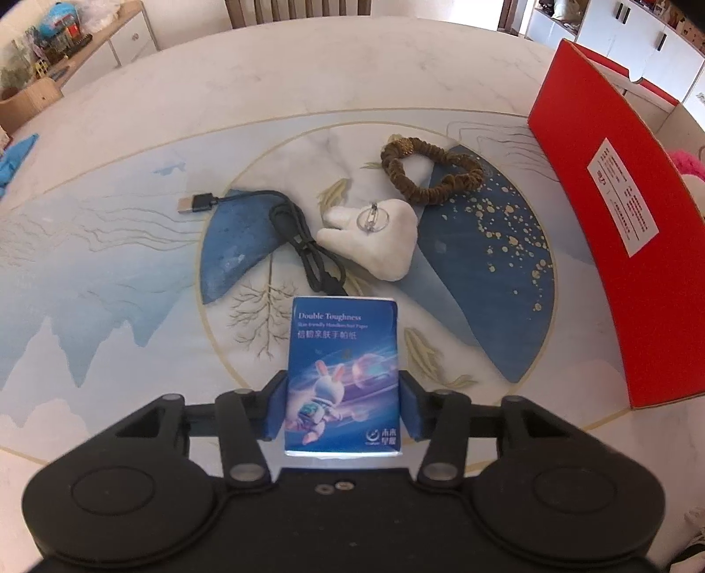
The estimated width of the blue tissue pack is 2.0 inches.
From where the picture was taken, the red cardboard box is about 7.0 inches away.
Of the brown scrunchie and the blue tissue pack, the shallower in depth is the blue tissue pack.
Straight-line distance, the brown scrunchie located at x=427, y=176 to the red cardboard box located at x=617, y=246: 6.2 inches.
